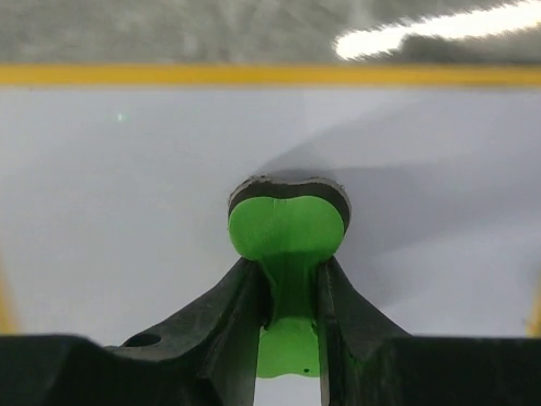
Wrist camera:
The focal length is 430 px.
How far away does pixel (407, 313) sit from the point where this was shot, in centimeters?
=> 18.2 cm.
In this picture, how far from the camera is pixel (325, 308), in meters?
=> 0.102 m.
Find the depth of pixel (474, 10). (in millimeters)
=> 168 mm.
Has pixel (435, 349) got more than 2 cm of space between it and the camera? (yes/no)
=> Yes.
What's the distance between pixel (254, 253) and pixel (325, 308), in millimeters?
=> 33 mm.
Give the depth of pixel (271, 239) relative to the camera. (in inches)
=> 5.0 in.
